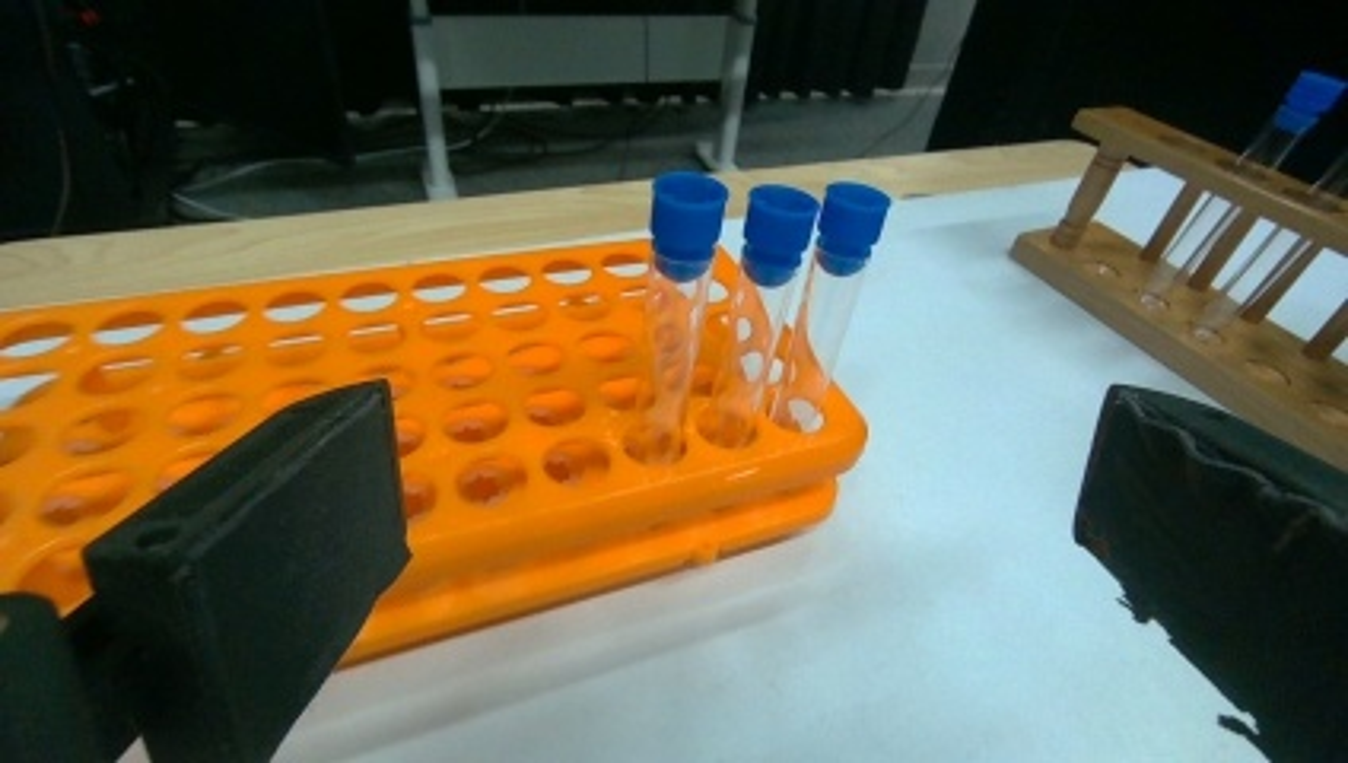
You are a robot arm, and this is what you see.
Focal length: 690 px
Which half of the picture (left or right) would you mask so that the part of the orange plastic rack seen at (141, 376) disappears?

Left

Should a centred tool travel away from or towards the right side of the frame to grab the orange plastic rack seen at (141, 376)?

Away from

